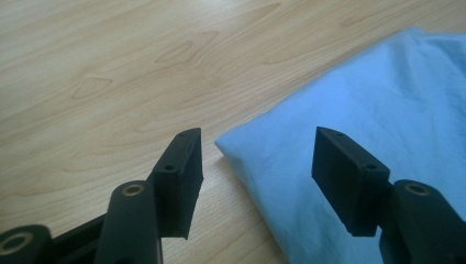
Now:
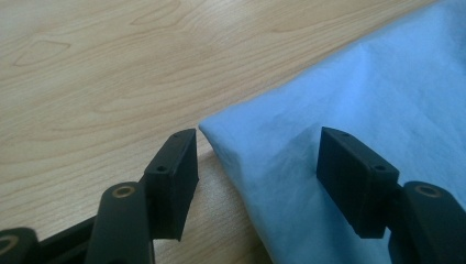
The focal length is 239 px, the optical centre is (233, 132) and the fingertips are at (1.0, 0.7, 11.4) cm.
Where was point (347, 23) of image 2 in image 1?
[322, 54]
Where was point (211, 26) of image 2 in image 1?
[217, 61]
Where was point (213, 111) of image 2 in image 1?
[223, 128]
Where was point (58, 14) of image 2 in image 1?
[100, 56]
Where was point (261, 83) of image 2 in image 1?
[256, 105]
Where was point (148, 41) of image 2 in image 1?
[170, 75]
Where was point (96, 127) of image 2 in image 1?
[137, 143]
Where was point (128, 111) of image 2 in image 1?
[159, 130]
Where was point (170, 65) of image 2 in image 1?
[188, 93]
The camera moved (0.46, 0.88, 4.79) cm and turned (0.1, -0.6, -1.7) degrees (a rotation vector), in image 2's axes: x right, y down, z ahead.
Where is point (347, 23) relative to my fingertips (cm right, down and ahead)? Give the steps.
Same point in image 1: (322, 54)
Lens distortion: small
With the camera's turn undone = (322, 54) rotated by (-0.1, 0.6, 1.7) degrees = (327, 57)
Disparity in y = 57 - 23 = 34 px
Pixels from centre = 57 - 132 = -75 px
Depth = (focal length × move down - pixels from centre × move ahead) / disparity = (239 × 0.88 - (-75) × 4.79) / 34 = (210.32 - (-359.25)) / 34 = 569.57 / 34 = 16.8 cm
Right of the camera = (x - centre x) × depth / focal length = (347 - 233) × 16.8 / 239 = 8.0 cm
Down from the camera = (y - centre y) × depth / focal length = (23 - 132) × 16.8 / 239 = -7.7 cm
Offset = (right, down, depth) - fingertips = (8.0, -7.7, 16.8) - (1.0, 0.7, 11.4) = (7.0, -8.4, 5.4) cm
Would closing now pinch that exact spot? no
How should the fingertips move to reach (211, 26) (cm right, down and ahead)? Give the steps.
Same point in image 1: (217, 61)
Lens distortion: small
With the camera's turn undone = (217, 61) rotated by (-0.1, 0.6, 1.7) degrees = (222, 61)
Disparity in y = 61 - 26 = 35 px
Pixels from centre = 61 - 132 = -71 px
Depth = (focal length × move down - pixels from centre × move ahead) / disparity = (239 × 0.88 - (-71) × 4.79) / 35 = (210.32 - (-340.09)) / 35 = 550.41 / 35 = 15.7 cm
Right of the camera = (x - centre x) × depth / focal length = (211 - 233) × 15.7 / 239 = -1.4 cm
Down from the camera = (y - centre y) × depth / focal length = (26 - 132) × 15.7 / 239 = -7.0 cm
Offset = (right, down, depth) - fingertips = (-1.4, -7.0, 15.7) - (1.0, 0.7, 11.4) = (-2.4, -7.7, 4.3) cm
Would closing now pinch that exact spot? no
